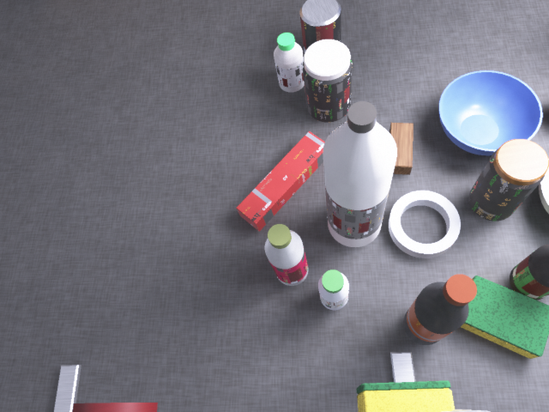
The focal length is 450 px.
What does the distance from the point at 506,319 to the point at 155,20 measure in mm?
908

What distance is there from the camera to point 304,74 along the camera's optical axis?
0.746m

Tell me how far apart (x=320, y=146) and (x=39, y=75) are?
2.161ft

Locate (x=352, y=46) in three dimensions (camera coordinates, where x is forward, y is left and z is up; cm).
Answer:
(90.0, -15.6, 32.0)

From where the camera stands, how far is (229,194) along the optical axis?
804 mm

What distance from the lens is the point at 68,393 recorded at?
68.9cm

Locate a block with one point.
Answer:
(403, 147)

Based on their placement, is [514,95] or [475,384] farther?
[514,95]

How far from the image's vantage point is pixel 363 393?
377 mm

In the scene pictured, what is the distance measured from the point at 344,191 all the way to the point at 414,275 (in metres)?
0.237

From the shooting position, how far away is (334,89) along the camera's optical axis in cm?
74.5

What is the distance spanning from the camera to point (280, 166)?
770 mm

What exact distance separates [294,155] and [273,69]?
23.0 cm

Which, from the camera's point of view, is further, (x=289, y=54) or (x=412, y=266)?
(x=289, y=54)

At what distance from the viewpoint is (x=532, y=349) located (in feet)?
1.983

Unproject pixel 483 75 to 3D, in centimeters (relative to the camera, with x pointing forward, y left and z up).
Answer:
(76.5, -35.7, 22.3)

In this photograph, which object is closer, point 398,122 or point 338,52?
point 338,52

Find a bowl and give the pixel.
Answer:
(488, 111)

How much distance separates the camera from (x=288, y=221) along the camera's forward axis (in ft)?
2.516

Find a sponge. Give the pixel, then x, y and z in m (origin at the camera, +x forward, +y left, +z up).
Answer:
(405,396), at (0.371, -0.108, -0.158)
